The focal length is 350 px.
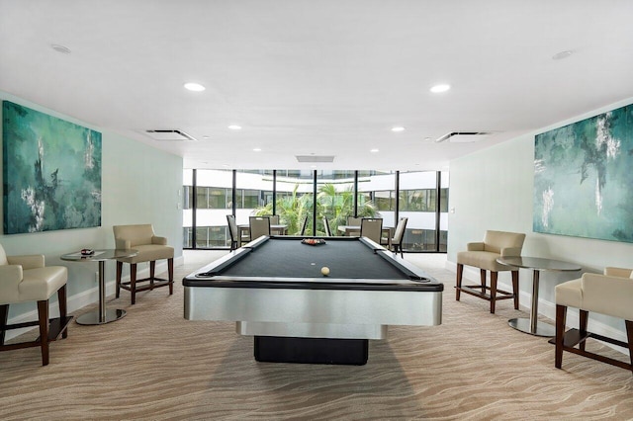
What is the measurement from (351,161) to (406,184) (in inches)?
115

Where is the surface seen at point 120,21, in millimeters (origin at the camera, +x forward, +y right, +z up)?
(1932, -1086, 1047)

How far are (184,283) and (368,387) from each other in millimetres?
1499

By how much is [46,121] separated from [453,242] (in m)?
6.91

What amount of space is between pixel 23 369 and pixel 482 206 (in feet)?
20.5

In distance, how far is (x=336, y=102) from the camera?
340 cm

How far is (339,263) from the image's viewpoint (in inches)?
116

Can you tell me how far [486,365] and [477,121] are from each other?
262 cm

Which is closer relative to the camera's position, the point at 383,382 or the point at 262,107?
the point at 383,382

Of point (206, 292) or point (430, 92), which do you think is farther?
point (430, 92)

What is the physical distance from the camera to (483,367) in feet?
9.46

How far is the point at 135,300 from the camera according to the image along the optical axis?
15.2 feet

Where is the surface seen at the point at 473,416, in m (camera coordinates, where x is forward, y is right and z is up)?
(2.20, 0.99, -1.30)

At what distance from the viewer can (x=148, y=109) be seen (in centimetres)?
371

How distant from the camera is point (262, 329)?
2.26m

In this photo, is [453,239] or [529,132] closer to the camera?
[529,132]

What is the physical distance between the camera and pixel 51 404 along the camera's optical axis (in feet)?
7.48

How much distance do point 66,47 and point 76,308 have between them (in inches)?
128

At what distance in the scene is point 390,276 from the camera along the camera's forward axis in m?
2.34

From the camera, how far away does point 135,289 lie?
4.53m

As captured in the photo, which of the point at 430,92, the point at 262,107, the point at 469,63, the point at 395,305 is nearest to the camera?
the point at 395,305

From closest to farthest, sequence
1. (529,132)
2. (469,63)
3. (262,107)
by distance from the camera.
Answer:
1. (469,63)
2. (262,107)
3. (529,132)

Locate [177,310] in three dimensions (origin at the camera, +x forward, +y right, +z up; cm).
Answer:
(428, -170, -123)
